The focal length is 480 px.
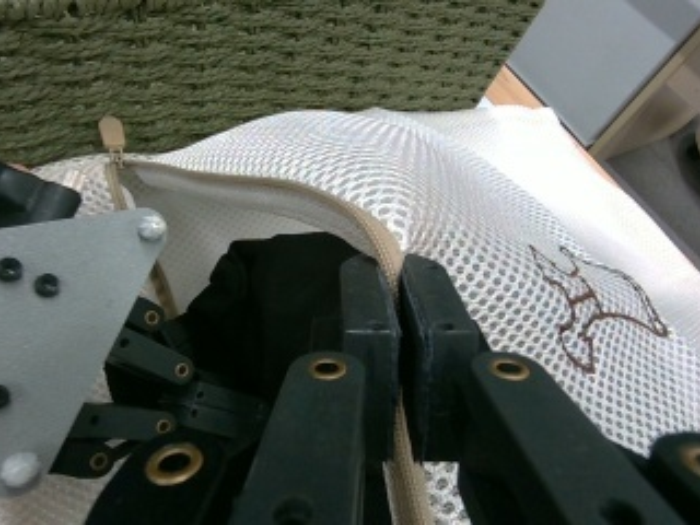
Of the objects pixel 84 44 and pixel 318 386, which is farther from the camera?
pixel 84 44

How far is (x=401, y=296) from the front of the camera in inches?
3.78

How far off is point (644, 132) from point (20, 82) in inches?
66.75

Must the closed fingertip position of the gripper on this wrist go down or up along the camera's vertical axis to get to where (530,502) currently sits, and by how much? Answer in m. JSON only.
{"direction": "down", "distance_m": 0.020}

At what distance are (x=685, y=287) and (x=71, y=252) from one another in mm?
387

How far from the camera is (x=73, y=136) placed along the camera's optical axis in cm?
21.9

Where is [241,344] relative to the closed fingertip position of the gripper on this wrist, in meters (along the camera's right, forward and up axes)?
(-0.049, 0.069, -0.025)

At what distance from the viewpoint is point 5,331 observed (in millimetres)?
87

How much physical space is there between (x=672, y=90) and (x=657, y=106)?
0.05 metres

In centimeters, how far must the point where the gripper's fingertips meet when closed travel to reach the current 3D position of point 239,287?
8.4

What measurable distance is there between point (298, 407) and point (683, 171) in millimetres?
1890

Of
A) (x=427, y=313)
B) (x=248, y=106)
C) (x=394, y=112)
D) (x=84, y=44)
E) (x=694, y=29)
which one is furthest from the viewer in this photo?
(x=694, y=29)

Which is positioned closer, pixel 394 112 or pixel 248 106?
pixel 248 106

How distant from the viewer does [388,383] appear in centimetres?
7.8

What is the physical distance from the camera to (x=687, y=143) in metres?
1.66

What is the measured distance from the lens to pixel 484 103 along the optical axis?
1.369ft

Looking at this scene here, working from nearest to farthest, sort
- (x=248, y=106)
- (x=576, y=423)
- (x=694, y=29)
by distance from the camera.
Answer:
1. (x=576, y=423)
2. (x=248, y=106)
3. (x=694, y=29)

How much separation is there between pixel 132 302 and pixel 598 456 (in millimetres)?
91

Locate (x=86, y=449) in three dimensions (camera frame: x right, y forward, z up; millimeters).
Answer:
(-83, 149, -59)

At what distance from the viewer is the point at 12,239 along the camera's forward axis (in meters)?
0.09

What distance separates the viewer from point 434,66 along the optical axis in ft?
1.05

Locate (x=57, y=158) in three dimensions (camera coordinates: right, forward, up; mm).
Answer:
(-140, 225, 50)

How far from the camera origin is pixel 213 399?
175 millimetres

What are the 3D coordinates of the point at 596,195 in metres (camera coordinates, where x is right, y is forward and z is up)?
(0.191, 0.369, 0.052)

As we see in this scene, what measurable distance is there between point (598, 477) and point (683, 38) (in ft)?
4.72

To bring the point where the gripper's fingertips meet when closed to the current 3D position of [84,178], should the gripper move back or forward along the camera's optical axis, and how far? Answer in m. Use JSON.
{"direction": "forward", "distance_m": 0.101}

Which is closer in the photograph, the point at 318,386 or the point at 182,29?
the point at 318,386
